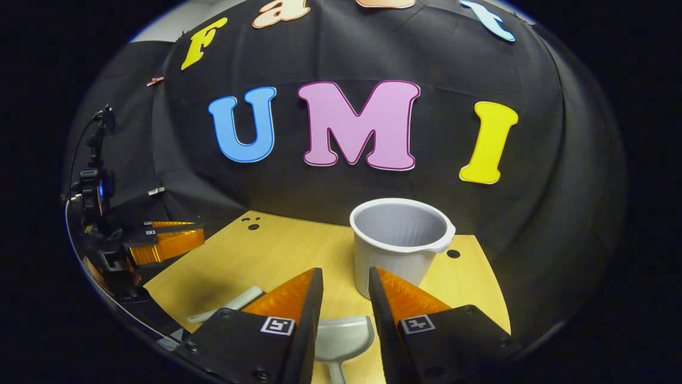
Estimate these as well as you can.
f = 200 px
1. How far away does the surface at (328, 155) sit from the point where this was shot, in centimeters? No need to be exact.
64
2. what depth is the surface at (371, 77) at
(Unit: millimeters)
470
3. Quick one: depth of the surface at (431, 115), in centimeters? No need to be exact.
47
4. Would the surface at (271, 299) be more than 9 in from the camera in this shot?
no
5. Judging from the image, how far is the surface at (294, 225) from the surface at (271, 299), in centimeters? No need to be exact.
69
